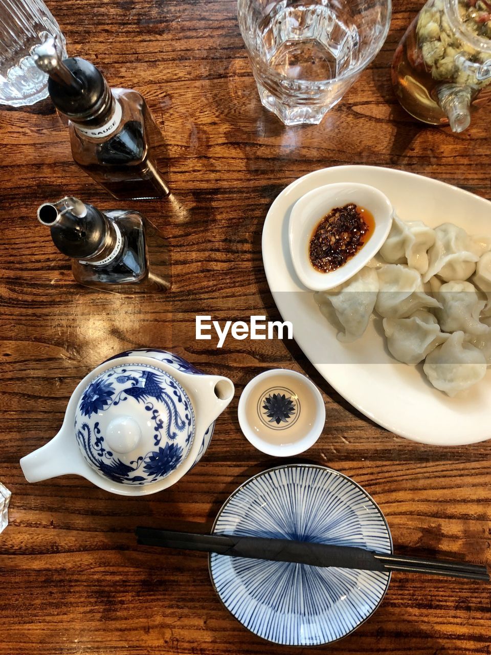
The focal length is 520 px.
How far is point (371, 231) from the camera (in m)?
0.451
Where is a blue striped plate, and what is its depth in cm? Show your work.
Pixel: (300, 585)
Edges: (296, 645), (306, 464)
Apparent size = sqrt((306 - 296)^2 + (645 - 464)^2) = 181 px
Real size: about 15.2 cm
Distance = focal length * real size / apparent size = 520 * 15.2 / 181 = 43.7 cm
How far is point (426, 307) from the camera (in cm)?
46.1
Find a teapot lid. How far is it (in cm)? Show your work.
Pixel: (135, 423)
Edges: (115, 366), (154, 481)
Apparent size = sqrt((154 - 115)^2 + (481 - 366)^2) = 121 px
Real size: about 8.3 cm
Distance = focal length * real size / apparent size = 520 * 8.3 / 121 = 35.7 cm
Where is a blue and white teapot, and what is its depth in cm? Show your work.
Pixel: (134, 424)
Edges: (24, 474), (230, 381)
Apparent size = sqrt((230 - 24)^2 + (474 - 381)^2) = 226 px
Real size: about 15.8 cm
Distance = focal length * real size / apparent size = 520 * 15.8 / 226 = 36.4 cm
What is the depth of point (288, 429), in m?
0.458
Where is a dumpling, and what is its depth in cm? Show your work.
Pixel: (352, 303)
Edges: (338, 338), (369, 268)
Apparent size = sqrt((369 - 338)^2 + (338 - 268)^2) = 77 px
Real size: about 6.5 cm
Distance = focal length * real size / apparent size = 520 * 6.5 / 77 = 43.9 cm
